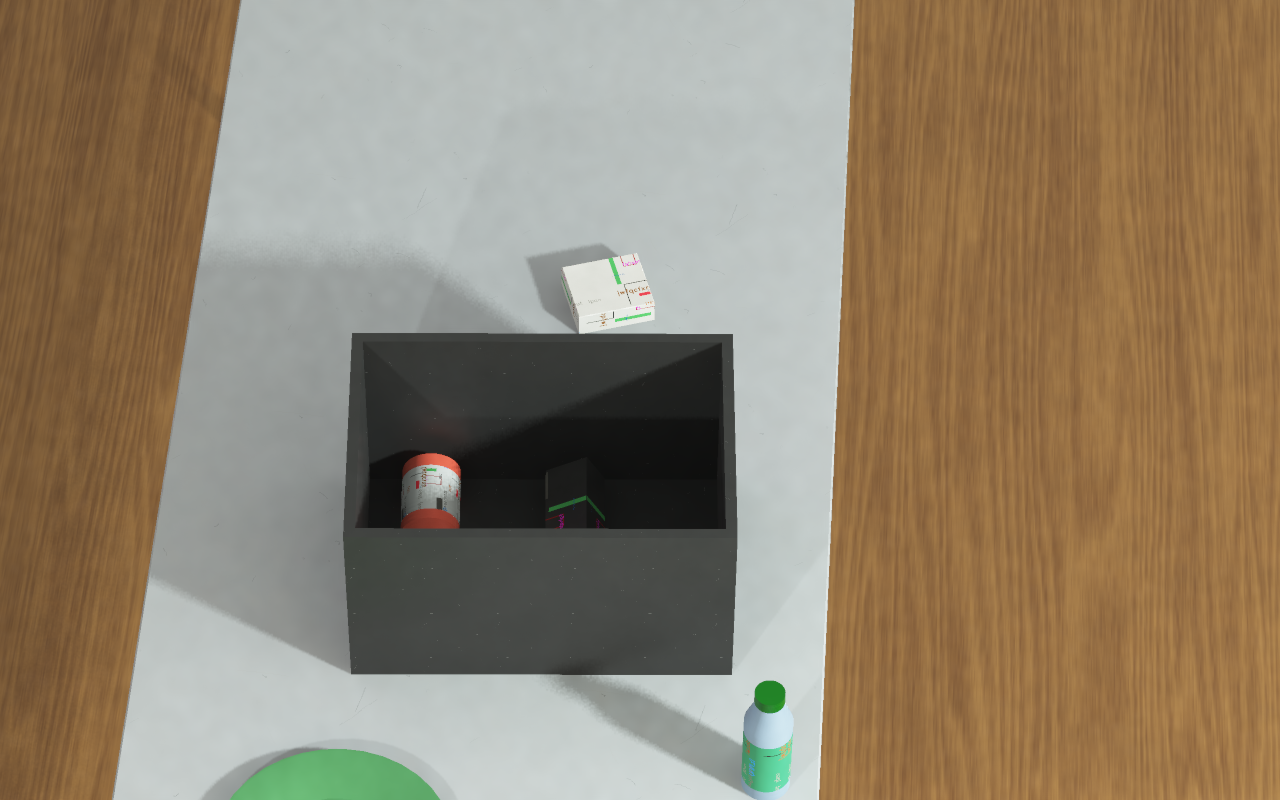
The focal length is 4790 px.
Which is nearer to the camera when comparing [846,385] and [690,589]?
[690,589]

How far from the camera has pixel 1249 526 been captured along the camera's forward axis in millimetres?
5938

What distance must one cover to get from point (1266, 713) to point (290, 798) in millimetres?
1535

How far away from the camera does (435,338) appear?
477.8 centimetres

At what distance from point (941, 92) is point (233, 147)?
57.08 inches

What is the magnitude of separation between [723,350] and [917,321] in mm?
1405

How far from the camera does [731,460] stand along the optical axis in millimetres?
4681

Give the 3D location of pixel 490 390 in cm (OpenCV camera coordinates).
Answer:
(-15.1, -1.0, 483.3)

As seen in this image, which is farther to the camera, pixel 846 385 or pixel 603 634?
pixel 846 385

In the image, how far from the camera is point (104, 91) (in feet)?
20.98

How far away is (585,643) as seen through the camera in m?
4.75

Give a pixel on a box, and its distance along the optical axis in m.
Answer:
(608, 293), 5.074 m

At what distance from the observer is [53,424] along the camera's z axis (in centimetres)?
602.4

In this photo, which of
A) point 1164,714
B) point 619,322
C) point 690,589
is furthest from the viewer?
point 1164,714

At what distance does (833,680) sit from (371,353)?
3.853 ft

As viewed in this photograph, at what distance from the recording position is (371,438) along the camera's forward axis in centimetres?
489.1

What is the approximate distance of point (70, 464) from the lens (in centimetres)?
598.2

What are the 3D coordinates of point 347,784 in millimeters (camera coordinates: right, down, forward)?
(-286, 376, 4685)
